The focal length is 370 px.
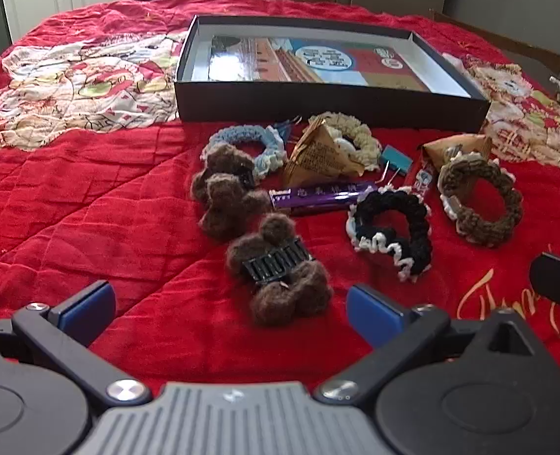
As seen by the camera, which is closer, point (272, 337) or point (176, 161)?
point (272, 337)

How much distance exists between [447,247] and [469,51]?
0.523m

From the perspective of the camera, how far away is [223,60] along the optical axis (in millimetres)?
395

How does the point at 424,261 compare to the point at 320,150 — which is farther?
the point at 320,150

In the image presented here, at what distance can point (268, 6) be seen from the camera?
585 mm

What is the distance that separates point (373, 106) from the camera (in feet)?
1.045

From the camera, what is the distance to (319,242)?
0.753ft

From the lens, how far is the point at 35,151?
0.269 metres

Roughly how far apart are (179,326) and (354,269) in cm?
10.6

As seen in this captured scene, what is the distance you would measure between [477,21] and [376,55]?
124.0 cm

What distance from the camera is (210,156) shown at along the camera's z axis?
22.2 centimetres

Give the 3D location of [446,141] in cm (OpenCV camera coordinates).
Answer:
(13.9, -6.7, 27.4)

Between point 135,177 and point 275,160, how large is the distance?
0.351 ft

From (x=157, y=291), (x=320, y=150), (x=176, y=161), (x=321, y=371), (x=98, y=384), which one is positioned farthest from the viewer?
(x=176, y=161)

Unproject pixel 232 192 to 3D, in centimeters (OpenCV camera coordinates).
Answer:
(-2.7, -2.0, 20.7)

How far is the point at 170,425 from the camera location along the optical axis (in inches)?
2.07

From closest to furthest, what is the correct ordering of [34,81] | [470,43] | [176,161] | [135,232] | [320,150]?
[135,232]
[320,150]
[176,161]
[34,81]
[470,43]

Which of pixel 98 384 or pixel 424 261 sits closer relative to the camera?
pixel 98 384

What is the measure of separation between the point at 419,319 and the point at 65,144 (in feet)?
0.990

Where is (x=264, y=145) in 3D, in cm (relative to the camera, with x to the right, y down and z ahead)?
(-1.2, -6.7, 29.6)

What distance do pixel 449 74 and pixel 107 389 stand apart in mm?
471

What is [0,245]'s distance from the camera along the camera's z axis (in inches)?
7.85

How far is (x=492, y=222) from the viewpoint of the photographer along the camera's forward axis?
243 mm
